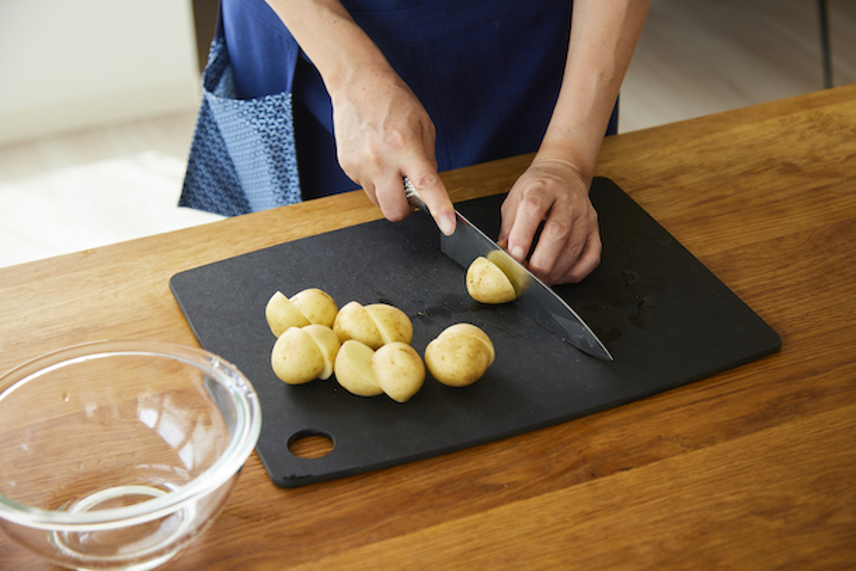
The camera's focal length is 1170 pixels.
- How long is the black cutting board at (431, 288) in reality in metres?
= 0.423
- How far is the cut potato half at (489, 282) from me, looking through this camera in metres?
= 0.895
- Would the potato at (459, 355) make it through a 0.11m-wide passage? Write 1 for yes and 0 for no.
= 1
- With the gripper opened to 0.07m, will the cut potato half at (489, 282) fit between the fingers? Write 1 for yes and 0 for no.
= 1
- From where this photo was taken, how far away is the black cutting board at (431, 288) in metres?
= 0.934
